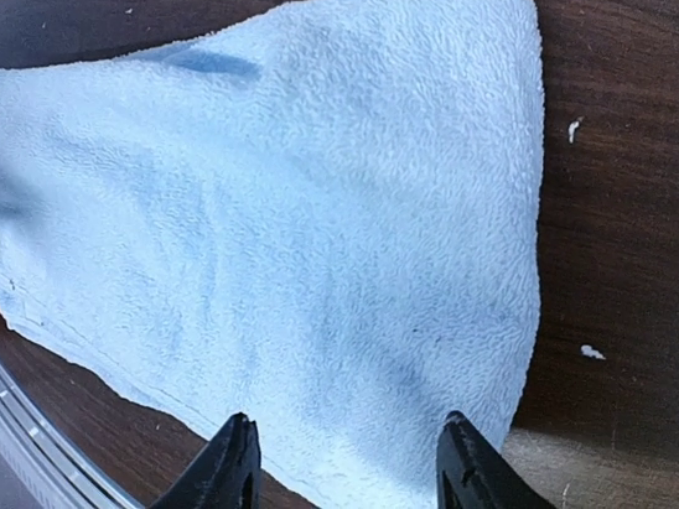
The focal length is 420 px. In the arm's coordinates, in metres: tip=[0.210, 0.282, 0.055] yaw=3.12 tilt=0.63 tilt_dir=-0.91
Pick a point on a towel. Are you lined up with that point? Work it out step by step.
Towel: pixel (273, 226)
Going straight down, the gripper lands at: (382, 398)
Error right in the image: about -0.038 m
Error up in the image: about 0.052 m
Image right, in the arm's axes = (cos(yaw), sin(yaw)) = (cos(3.12), sin(3.12)) = (-1.000, 0.022)
Image up, in the arm's axes = (-sin(yaw), cos(yaw)) = (-0.022, -1.000)
Move = error right * image right + error up * image up = -0.038 * (-1.000, 0.022) + 0.052 * (-0.022, -1.000) = (0.037, -0.053) m
Target = tip + move = (0.210, 0.282) + (0.037, -0.053) = (0.247, 0.229) m
Length of the move = sqrt(0.037^2 + (-0.053)^2) = 0.065 m
Lined up (within 0.02 m)? 0.065 >= 0.02, so no
